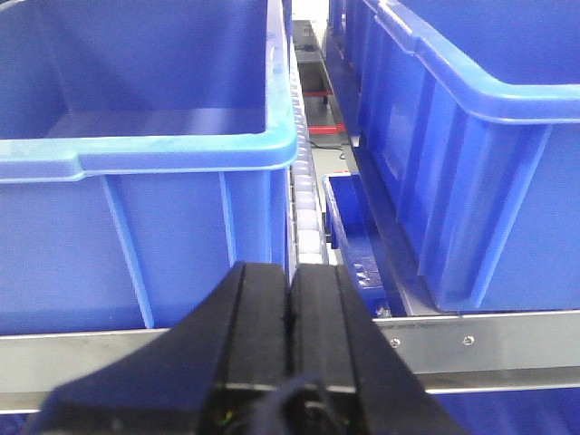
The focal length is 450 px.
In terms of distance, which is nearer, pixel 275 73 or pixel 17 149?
pixel 17 149

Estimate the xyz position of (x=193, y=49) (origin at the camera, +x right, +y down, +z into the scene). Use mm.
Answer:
(-119, -205, 619)

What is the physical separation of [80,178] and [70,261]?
75 millimetres

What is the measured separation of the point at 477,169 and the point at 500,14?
14.86 inches

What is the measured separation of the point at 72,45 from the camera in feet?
2.078

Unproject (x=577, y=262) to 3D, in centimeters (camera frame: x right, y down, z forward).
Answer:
(19.6, 4.3, 29.6)

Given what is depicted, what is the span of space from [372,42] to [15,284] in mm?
401

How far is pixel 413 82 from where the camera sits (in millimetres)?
346

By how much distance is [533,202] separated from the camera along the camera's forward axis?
266 mm

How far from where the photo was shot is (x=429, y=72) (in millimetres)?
300

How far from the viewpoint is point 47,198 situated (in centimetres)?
25.6

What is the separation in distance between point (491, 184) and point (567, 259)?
3.52 inches

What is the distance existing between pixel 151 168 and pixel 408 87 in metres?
0.227

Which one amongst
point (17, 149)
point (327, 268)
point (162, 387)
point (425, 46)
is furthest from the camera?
point (425, 46)

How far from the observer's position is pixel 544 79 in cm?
57.4

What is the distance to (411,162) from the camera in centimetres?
35.1

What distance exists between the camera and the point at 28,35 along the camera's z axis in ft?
1.902

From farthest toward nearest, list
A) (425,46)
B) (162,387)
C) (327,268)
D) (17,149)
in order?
1. (425,46)
2. (17,149)
3. (327,268)
4. (162,387)

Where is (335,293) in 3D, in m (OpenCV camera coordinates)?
(0.013, 0.021, 0.099)

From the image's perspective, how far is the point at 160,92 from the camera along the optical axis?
63.6 centimetres

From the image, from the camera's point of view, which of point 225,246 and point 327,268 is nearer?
point 327,268

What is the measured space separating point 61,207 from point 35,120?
381 mm
